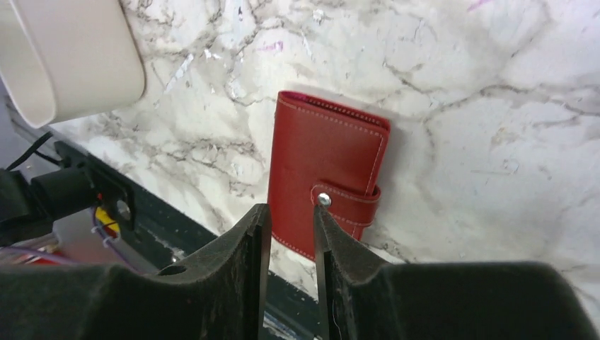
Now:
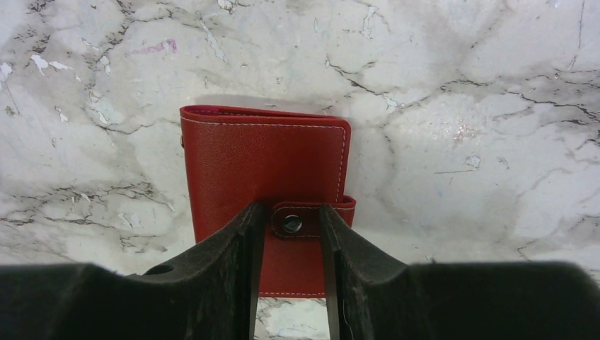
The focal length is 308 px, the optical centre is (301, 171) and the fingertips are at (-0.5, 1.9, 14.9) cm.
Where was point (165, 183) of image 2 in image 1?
[263, 145]
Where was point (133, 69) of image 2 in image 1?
[255, 61]
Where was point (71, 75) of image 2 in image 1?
[221, 63]
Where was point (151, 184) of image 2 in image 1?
[253, 144]
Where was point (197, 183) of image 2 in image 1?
[276, 154]
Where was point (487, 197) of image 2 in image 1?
[525, 205]
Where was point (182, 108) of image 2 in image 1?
[280, 91]
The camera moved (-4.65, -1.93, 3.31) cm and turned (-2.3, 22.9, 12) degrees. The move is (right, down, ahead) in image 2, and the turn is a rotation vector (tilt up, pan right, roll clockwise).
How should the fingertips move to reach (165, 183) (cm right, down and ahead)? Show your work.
Same point in image 1: (263, 145)
Lens distortion: small
Without the rotation = (263, 145) rotated by (2.3, -22.9, -12) degrees = (117, 152)
Disparity in x = 117 - 165 = -48 px
Pixels from centre = 117 - 301 = -184 px
Depth = (focal length × move right - pixels from centre × move ahead) / disparity = (308 × (-4.65) - (-184) × 3.31) / (-48) = (-1432.2 - (-609.04)) / (-48) = -823.16 / (-48) = 17.1 cm
Right of the camera = (x - centre x) × depth / focal length = (165 - 301) × 17.1 / 308 = -7.6 cm
Down from the camera = (y - centre y) × depth / focal length = (183 - 171) × 17.1 / 308 = 0.7 cm
From the fingertips = (right, down, depth) - fingertips = (-7.6, 0.7, 17.1) - (-0.5, 1.9, 14.9) = (-7.1, -1.2, 2.2) cm
Between the fingers? no
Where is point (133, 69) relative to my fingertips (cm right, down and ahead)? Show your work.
Same point in image 1: (255, 61)
Lens distortion: small
Without the rotation = (255, 61) rotated by (2.3, -22.9, -12) degrees = (82, 55)
Disparity in x = 82 - 133 = -51 px
Pixels from centre = 82 - 301 = -219 px
Depth = (focal length × move right - pixels from centre × move ahead) / disparity = (308 × (-4.65) - (-219) × 3.31) / (-51) = (-1432.2 - (-724.89)) / (-51) = -707.31 / (-51) = 13.9 cm
Right of the camera = (x - centre x) × depth / focal length = (133 - 301) × 13.9 / 308 = -7.6 cm
Down from the camera = (y - centre y) × depth / focal length = (69 - 171) × 13.9 / 308 = -4.6 cm
From the fingertips = (right, down, depth) - fingertips = (-7.6, -4.6, 13.9) - (-0.5, 1.9, 14.9) = (-7.1, -6.5, -1.0) cm
Between the fingers? no
